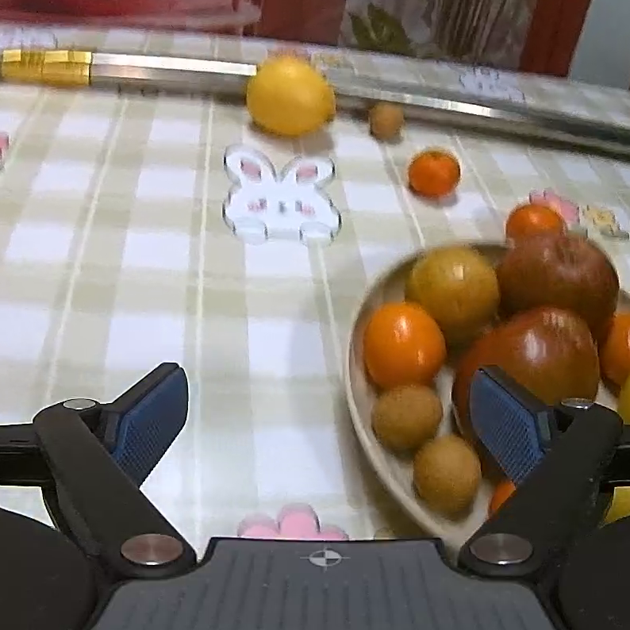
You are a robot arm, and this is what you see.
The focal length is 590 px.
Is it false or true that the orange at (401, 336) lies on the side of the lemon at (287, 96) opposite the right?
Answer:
false
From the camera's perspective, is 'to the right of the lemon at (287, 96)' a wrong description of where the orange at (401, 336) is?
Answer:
no
